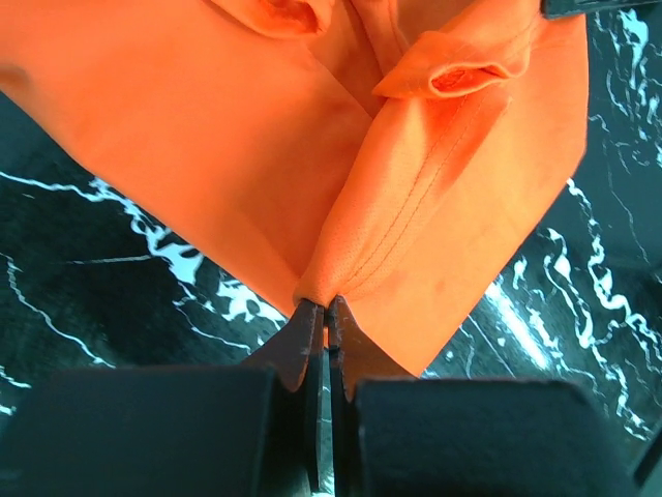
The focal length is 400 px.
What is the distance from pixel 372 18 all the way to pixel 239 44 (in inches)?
2.66

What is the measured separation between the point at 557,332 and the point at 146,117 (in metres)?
0.328

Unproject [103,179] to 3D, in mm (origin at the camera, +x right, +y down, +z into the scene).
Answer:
(-97, -31, 169)

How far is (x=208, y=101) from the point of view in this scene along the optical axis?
17.8 cm

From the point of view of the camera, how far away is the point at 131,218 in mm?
183

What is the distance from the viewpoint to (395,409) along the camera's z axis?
32 millimetres

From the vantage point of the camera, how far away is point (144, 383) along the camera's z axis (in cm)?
3.3

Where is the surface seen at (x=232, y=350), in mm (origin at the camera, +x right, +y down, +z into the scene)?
(-53, 52, 213)

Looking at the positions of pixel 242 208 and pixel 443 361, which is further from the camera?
pixel 443 361

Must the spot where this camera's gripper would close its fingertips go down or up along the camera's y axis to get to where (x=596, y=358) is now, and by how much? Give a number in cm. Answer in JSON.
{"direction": "down", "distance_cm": 7.5}

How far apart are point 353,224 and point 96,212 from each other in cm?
11.5

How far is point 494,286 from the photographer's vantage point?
287 millimetres

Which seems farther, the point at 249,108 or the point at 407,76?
the point at 249,108

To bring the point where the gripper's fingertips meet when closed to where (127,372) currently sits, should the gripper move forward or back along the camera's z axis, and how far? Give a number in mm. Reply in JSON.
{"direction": "back", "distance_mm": 115}

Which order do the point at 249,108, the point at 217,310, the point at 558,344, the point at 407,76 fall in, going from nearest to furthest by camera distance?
1. the point at 407,76
2. the point at 249,108
3. the point at 217,310
4. the point at 558,344

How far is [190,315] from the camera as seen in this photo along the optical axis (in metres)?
0.201

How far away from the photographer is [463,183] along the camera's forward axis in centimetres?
21.8

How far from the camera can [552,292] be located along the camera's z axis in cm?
31.5

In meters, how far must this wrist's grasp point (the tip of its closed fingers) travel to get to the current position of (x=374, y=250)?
0.030

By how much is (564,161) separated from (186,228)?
0.770 feet

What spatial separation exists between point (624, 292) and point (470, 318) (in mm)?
181

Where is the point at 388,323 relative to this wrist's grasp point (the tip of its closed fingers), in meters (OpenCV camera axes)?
(0.031, 0.018, 0.063)

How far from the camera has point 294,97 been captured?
0.193 meters

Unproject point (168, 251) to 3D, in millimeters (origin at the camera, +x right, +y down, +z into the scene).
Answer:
(-78, -1, 192)

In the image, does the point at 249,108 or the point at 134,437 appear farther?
the point at 249,108

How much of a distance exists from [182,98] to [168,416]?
6.71 inches

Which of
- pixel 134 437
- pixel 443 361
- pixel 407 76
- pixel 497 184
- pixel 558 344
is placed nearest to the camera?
pixel 134 437
